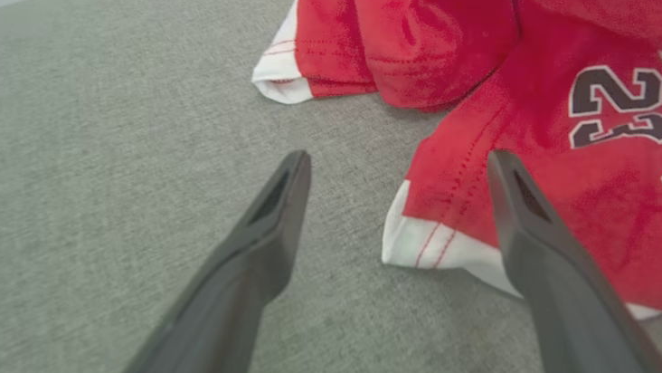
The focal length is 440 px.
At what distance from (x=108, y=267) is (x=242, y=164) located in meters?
0.054

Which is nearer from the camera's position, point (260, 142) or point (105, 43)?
point (260, 142)

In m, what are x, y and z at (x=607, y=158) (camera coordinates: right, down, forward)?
(0.088, -0.008, 0.128)

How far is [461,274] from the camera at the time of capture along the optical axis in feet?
0.450

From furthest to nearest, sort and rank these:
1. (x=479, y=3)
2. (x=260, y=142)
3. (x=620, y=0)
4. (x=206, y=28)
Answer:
(x=206, y=28) → (x=260, y=142) → (x=479, y=3) → (x=620, y=0)

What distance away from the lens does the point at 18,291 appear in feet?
0.484

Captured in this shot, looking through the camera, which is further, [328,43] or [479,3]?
[328,43]

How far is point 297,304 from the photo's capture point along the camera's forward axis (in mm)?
136

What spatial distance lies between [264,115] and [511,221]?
12.5 centimetres

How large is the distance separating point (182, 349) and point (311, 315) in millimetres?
71

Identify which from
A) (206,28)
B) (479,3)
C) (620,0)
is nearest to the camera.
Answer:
(620,0)

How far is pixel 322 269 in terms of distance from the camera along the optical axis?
142 millimetres

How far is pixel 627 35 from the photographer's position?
11.9 cm

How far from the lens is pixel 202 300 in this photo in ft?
0.243

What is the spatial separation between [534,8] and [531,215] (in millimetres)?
91

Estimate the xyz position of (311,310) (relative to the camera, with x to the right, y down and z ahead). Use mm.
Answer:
(-5, 36, 135)

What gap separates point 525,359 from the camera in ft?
0.402

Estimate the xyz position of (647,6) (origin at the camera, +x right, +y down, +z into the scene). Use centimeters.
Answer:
(9.1, -5.2, 11.1)

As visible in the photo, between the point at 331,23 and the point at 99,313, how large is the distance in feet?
0.437

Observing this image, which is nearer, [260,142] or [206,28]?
[260,142]

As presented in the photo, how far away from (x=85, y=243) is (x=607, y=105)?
0.589 feet

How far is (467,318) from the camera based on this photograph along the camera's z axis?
130 millimetres

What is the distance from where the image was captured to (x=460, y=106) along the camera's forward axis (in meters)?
0.148
